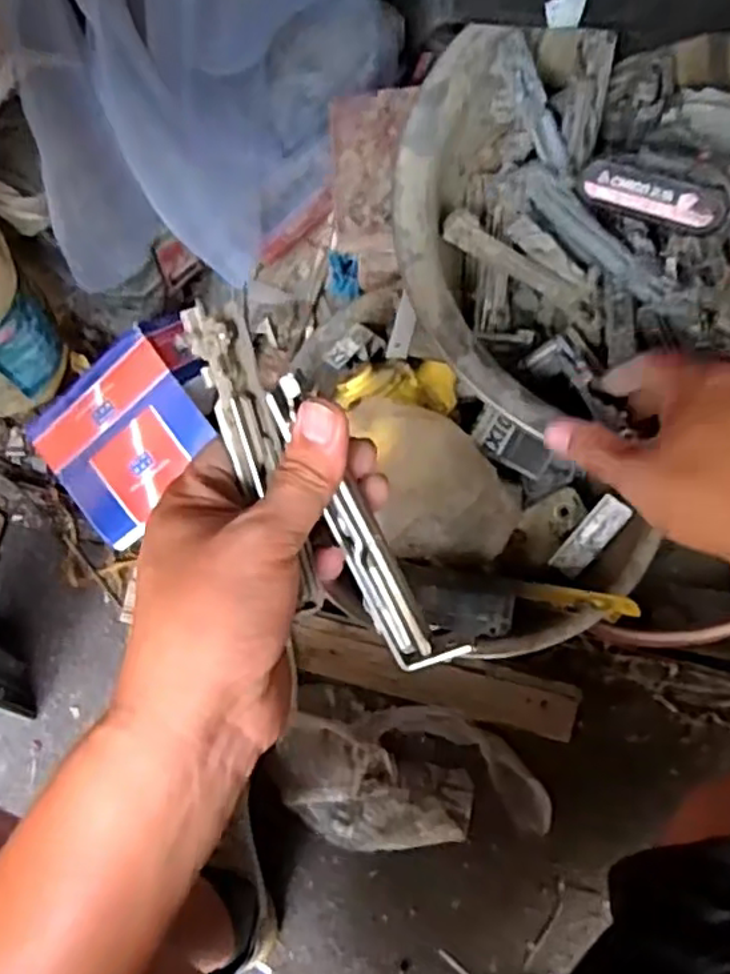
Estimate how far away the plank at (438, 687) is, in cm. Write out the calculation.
Edges: (294, 637), (577, 718)
Actual span ~ 30.8 cm
Apparent span = sqrt((577 - 294)**2 + (718 - 637)**2) = 294 px
Focal length ~ 780 px
Depth = focal length * actual span / apparent span = 780 * 30.8 / 294 = 81.7 cm
